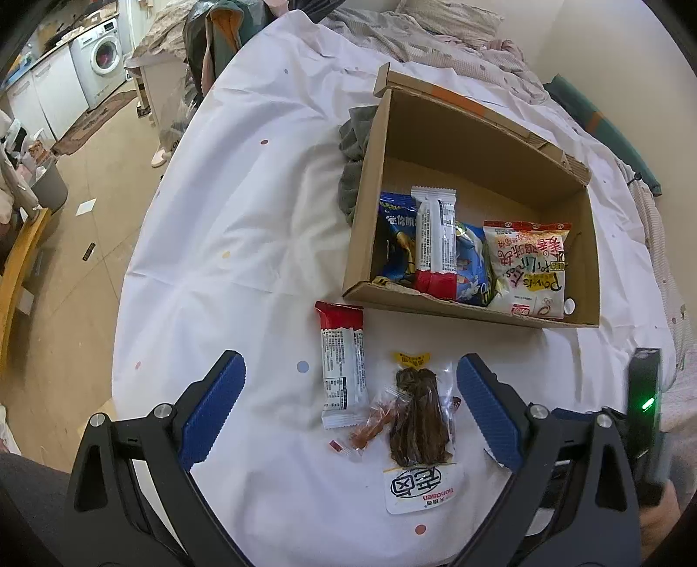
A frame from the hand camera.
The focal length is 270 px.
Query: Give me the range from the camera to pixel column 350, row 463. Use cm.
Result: 18.6 centimeters.
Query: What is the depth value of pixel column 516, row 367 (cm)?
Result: 25.0 centimeters.
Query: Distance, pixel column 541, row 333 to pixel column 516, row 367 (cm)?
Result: 6.9 centimeters.
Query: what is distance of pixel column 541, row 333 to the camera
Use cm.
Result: 27.6 centimeters.
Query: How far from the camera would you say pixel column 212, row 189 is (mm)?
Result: 272 millimeters.
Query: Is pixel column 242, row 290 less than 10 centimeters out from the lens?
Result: No.
